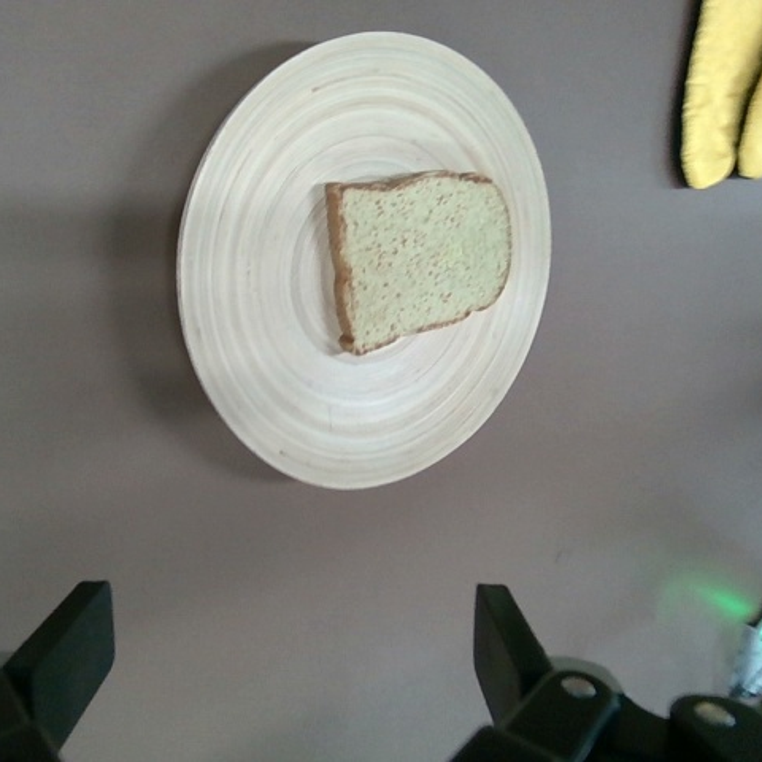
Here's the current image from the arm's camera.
- What's the left-right and up-down distance between where the gripper is pointing and the plate at pixel (281, 367) in cm? Just the number. Use signs: + is right and down.
= (-2.4, -5.4)
- Along the approach direction, how far is the plate at pixel (281, 367) past the fingertips in cm? Just the number.
= 25.5
